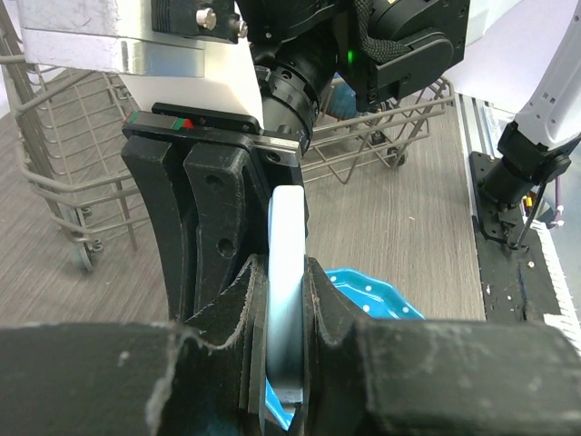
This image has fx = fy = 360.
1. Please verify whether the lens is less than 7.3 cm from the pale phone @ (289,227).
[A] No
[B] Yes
A
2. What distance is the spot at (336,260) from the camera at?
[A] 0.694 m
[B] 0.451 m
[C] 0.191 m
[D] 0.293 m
B
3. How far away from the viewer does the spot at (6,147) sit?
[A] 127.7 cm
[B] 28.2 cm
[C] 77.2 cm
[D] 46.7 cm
D
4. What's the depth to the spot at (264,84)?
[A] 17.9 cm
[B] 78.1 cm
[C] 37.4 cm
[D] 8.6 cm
A
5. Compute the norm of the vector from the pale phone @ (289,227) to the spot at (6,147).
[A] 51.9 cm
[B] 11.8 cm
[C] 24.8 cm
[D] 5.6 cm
A
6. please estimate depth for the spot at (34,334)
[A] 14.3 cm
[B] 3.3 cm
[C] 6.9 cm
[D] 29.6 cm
B
